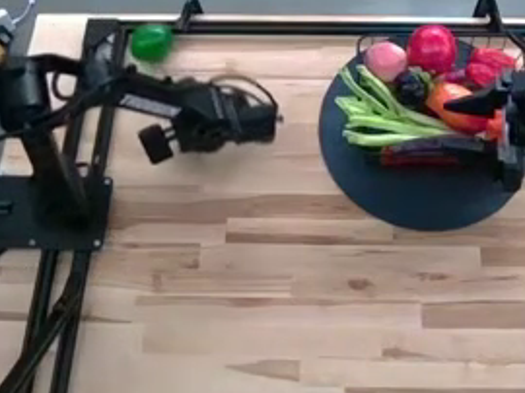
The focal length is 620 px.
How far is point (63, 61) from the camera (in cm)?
73.8
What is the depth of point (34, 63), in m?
0.732
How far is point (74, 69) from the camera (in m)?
0.750
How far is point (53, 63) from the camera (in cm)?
74.4
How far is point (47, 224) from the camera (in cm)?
92.9
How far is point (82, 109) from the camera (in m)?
0.734
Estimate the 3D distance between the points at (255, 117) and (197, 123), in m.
0.113
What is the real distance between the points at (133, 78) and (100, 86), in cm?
5.4
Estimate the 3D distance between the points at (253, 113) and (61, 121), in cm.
30.3
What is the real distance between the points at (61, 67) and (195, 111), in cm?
18.2
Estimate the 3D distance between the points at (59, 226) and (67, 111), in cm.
31.8
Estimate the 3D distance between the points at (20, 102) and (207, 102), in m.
0.248
